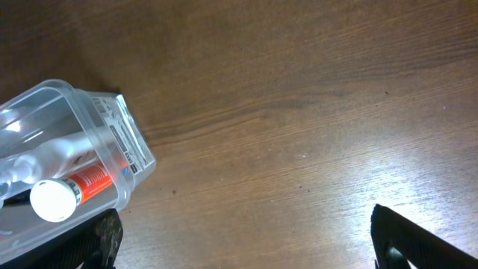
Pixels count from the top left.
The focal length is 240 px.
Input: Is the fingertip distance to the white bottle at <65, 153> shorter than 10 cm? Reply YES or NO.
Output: NO.
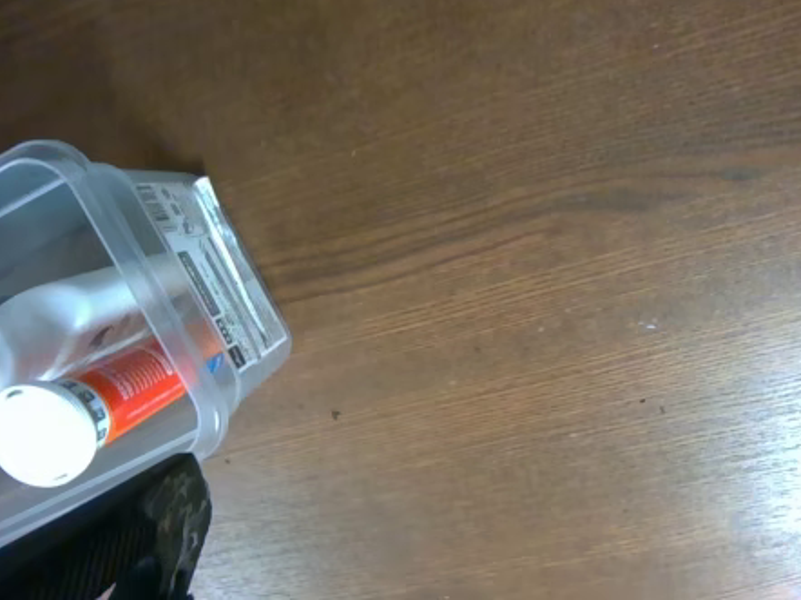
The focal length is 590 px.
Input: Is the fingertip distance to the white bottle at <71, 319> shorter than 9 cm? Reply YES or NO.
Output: NO.
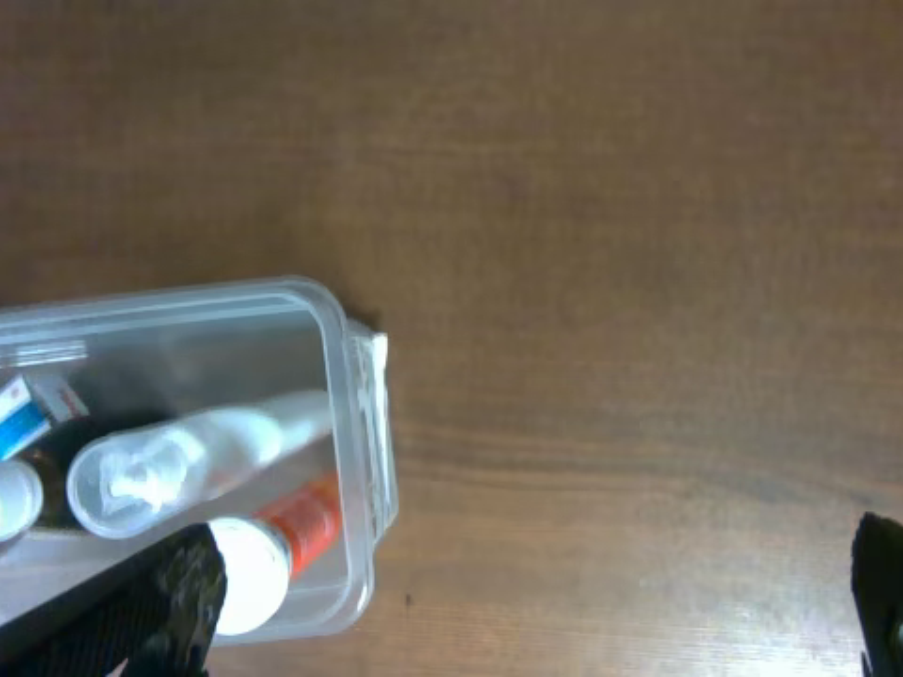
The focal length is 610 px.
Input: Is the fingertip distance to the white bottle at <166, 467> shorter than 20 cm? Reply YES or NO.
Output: YES.
